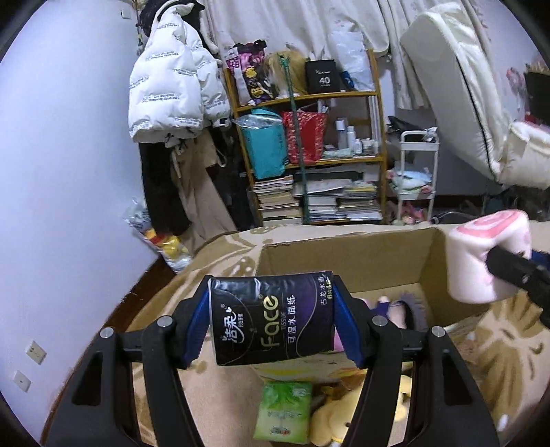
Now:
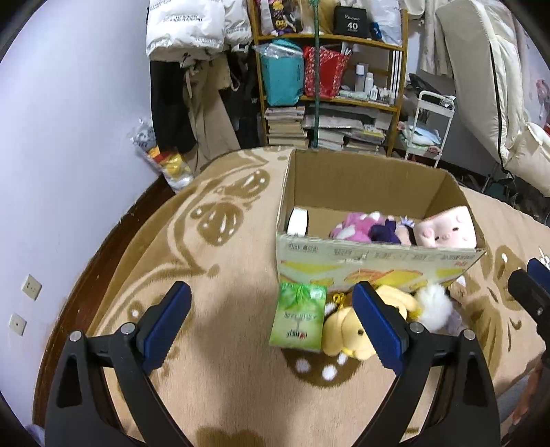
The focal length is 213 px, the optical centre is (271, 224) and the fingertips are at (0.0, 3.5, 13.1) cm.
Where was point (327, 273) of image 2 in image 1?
[307, 374]
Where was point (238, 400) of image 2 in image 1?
out of view
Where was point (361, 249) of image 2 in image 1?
[332, 358]
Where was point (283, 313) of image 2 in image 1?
[266, 411]
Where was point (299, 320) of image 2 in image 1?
[282, 418]
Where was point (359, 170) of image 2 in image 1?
[336, 251]
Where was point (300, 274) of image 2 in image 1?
[280, 376]
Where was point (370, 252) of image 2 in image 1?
[343, 358]
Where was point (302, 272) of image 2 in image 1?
[282, 374]
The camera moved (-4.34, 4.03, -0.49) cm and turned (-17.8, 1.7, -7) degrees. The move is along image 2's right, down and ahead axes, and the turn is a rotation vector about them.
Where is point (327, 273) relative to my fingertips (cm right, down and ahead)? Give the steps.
Same point in image 1: (307, 374)
Lens distortion: significant, but it mostly cancels in the depth
With the camera's turn undone = (307, 374) rotated by (17.8, -1.7, 7) degrees = (284, 293)
Shift in x = 284 - 327 = -43 px
Pixels from centre = 284 - 271 = 13 px
Depth = (focal length · move right - pixels from centre · move ahead) / shift = (213 · (-4.34) - 13 · (-0.49)) / (-43) = (-924.42 - (-6.37)) / (-43) = -918.05 / (-43) = 21.3 cm
Right of the camera ≈ 5.8 cm
Down from the camera ≈ 5.1 cm
Offset = (right, down, depth) - fingertips = (5.8, 5.1, 21.3) - (0.0, 3.5, 13.1) = (5.8, 1.6, 8.2) cm
Would closing now pinch that exact spot? no
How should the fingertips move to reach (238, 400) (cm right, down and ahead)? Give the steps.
Same point in image 1: out of view, so can't triangulate
Estimated depth ≈ 16.9 cm
Right of the camera ≈ -3.6 cm
Down from the camera ≈ 19.2 cm
Offset = (right, down, depth) - fingertips = (-3.6, 19.2, 16.9) - (0.0, 3.5, 13.1) = (-3.6, 15.7, 3.8) cm
Would closing now pinch that exact spot? no
